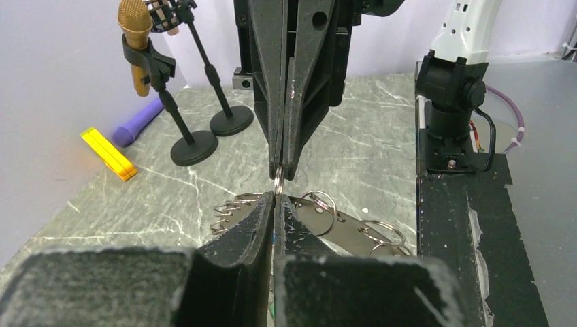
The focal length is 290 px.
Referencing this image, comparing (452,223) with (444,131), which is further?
(444,131)

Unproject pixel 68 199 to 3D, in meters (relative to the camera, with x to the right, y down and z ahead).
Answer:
(-0.485, 0.076, 0.642)

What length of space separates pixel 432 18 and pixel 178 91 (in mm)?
736

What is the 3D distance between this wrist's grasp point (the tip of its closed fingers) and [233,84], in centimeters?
10.2

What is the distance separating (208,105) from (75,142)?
1.070ft

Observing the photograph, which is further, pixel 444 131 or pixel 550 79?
pixel 550 79

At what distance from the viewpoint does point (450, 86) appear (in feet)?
1.36

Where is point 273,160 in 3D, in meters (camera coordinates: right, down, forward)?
(-0.007, -0.002, 0.145)

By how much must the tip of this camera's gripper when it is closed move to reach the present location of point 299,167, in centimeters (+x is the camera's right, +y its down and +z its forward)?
(2.8, -1.3, 40.1)

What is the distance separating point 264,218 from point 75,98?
738mm

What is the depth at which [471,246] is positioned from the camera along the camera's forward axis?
369 mm

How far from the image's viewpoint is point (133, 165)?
2.241ft

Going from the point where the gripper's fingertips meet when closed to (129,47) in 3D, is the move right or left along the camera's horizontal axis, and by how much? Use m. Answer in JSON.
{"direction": "left", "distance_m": 0.262}

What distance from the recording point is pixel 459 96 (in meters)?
0.42

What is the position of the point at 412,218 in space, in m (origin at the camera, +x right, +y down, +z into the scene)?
(0.179, 0.076, 0.420)

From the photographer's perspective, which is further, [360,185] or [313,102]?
[360,185]

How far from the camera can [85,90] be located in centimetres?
67.0

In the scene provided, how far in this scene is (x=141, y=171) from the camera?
0.66m

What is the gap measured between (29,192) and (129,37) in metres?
0.38

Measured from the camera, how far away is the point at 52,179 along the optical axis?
2.023 ft

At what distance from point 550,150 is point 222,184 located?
1.794 ft

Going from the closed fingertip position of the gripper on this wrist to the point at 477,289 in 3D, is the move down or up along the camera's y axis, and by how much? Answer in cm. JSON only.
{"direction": "down", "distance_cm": 12.4}

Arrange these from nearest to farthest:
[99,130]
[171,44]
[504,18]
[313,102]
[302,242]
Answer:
[302,242]
[313,102]
[504,18]
[99,130]
[171,44]

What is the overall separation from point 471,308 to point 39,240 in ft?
2.40

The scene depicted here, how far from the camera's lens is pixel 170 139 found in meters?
0.73

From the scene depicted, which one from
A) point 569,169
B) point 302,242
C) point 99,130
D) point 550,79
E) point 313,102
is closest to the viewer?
point 302,242

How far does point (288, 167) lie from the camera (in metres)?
0.15
